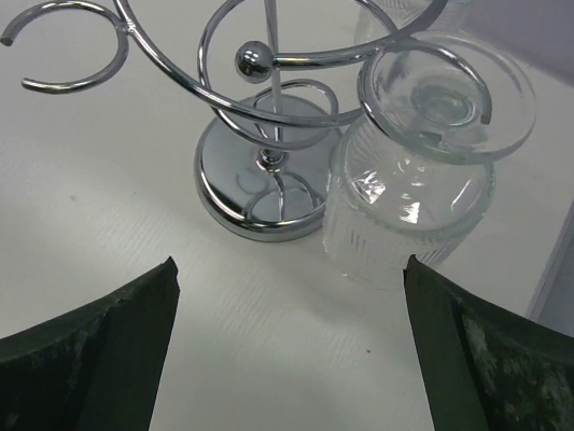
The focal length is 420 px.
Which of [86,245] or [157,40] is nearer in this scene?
[86,245]

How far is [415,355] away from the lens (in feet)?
1.146

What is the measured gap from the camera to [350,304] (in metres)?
0.364

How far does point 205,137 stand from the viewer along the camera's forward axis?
414mm

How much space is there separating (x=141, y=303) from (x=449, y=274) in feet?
1.036

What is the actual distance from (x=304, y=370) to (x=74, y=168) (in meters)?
0.283

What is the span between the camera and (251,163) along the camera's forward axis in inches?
15.56

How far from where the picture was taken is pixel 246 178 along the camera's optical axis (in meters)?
0.389

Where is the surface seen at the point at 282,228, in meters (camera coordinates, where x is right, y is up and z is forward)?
(-0.003, -0.012, 0.370)

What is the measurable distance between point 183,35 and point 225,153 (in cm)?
16.0

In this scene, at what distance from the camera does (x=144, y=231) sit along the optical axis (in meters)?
0.388

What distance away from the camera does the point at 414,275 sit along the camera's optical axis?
0.138 m

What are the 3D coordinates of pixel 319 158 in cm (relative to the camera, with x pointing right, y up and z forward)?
(3.0, 5.2, 39.0)

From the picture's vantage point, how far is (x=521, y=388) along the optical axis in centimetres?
6.8

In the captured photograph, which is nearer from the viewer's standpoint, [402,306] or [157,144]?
[402,306]

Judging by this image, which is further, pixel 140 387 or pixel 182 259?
pixel 182 259

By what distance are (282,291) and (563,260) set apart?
26.9 centimetres
